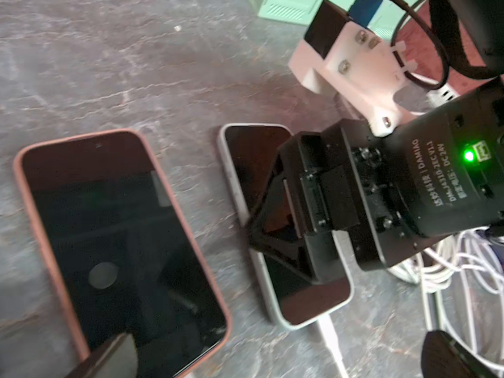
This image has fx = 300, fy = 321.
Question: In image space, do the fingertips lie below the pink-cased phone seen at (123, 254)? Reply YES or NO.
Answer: YES.

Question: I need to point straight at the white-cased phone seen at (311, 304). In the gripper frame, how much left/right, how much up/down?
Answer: Shift 2.5 centimetres right and 9.3 centimetres down.

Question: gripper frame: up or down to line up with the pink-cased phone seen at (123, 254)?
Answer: Shift down.

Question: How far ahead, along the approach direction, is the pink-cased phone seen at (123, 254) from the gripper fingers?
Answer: 7.7 centimetres ahead.

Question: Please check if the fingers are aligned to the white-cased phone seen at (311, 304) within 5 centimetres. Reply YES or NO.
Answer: NO.

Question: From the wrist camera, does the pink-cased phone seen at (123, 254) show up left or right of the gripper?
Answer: Pretty sure it's left.

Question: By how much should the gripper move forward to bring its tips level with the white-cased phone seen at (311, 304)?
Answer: It's 9.7 centimetres.

